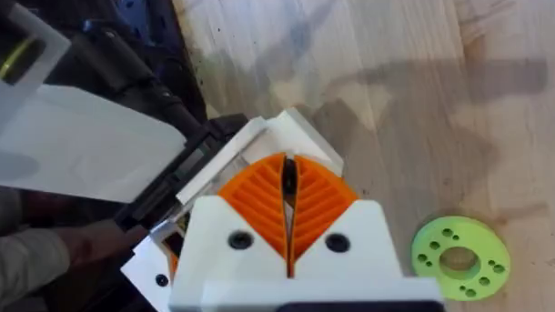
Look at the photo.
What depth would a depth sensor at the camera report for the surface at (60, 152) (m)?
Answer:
0.168
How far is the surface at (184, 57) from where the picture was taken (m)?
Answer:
0.406
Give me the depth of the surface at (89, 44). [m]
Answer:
0.228
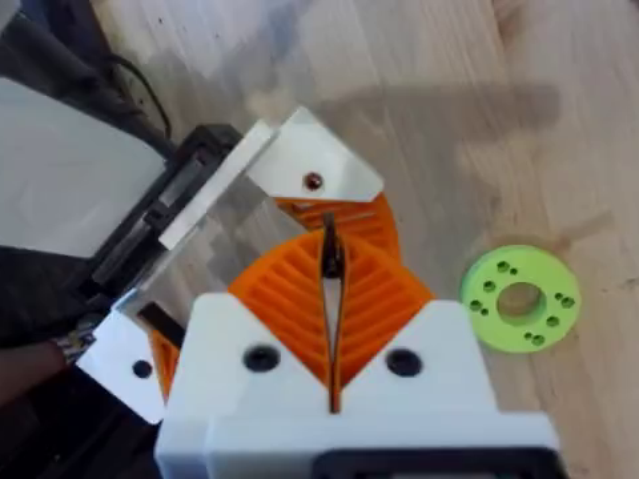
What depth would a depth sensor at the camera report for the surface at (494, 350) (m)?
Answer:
0.418
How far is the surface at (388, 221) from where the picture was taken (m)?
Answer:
0.228
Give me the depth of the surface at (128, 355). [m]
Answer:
0.244
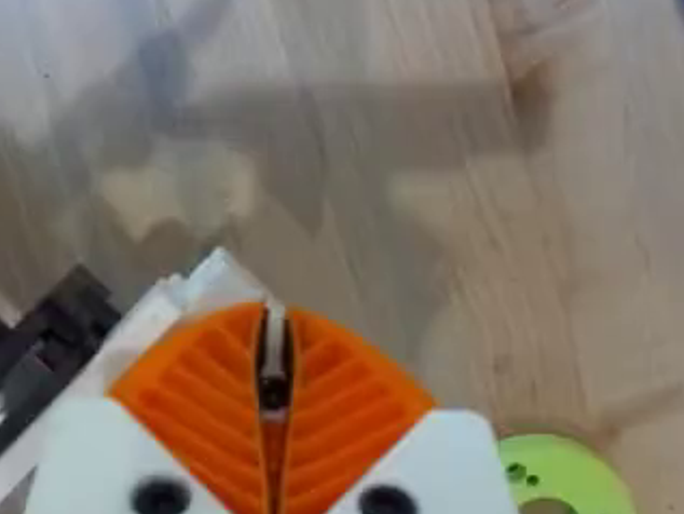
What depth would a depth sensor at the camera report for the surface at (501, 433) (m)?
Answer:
0.399
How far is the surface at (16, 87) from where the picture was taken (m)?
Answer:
0.353
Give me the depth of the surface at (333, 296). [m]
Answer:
0.381
